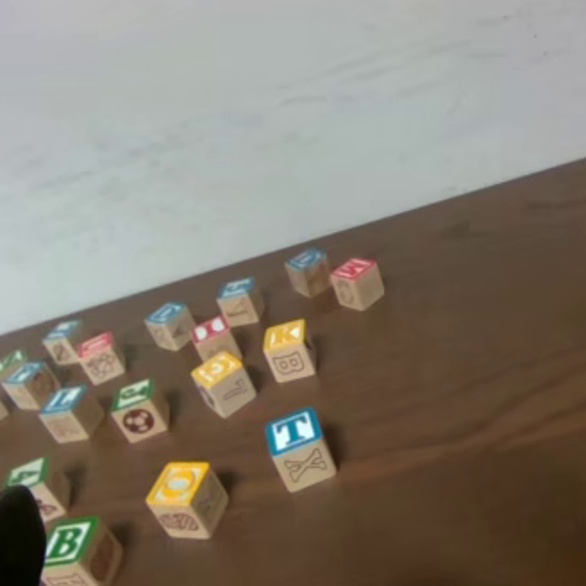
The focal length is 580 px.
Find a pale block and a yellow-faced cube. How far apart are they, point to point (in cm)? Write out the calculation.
Pale block: at (83, 547), depth: about 30.2 cm
Yellow-faced cube: at (186, 497), depth: about 31.0 cm
Gap across the image: about 5.8 cm
Depth gap = 31.0 - 30.2 = 0.8 cm
Straight-line distance = sqrt(gap across the image^2 + depth gap^2) = sqrt(5.8^2 + 0.8^2) = 5.9 cm
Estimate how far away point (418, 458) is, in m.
0.324
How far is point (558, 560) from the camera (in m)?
0.251
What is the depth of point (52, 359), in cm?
57.2
